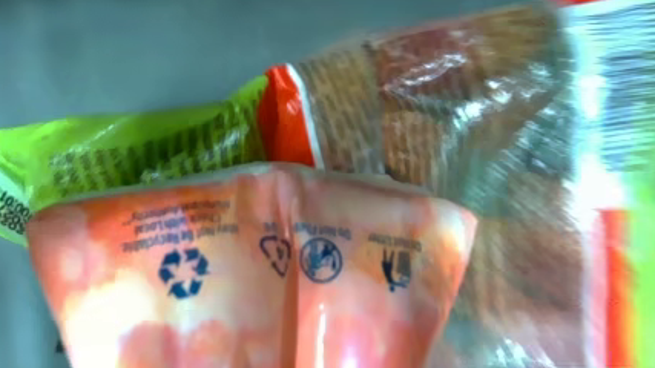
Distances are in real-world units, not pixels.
point (51, 55)–point (63, 86) distance: 7 millimetres.
est. distance point (89, 28) to point (293, 358): 79 millimetres.
estimated depth of point (63, 86): 99 millimetres.
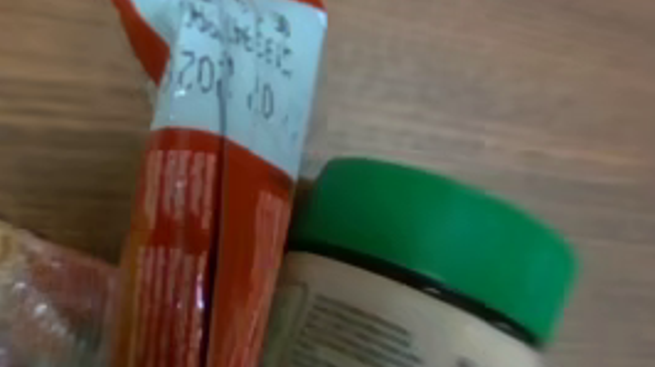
point (279, 326)–point (195, 43) distance: 97 millimetres.
est. distance point (363, 272) to point (215, 16): 92 millimetres.
estimated depth of point (279, 326): 178 millimetres.
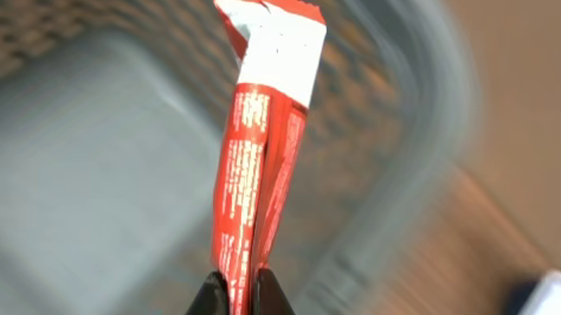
point (545, 21)–point (518, 173) distance: 235 millimetres.
est. distance point (169, 230) to point (449, 231): 407 millimetres.
estimated depth of point (449, 231): 573 millimetres.
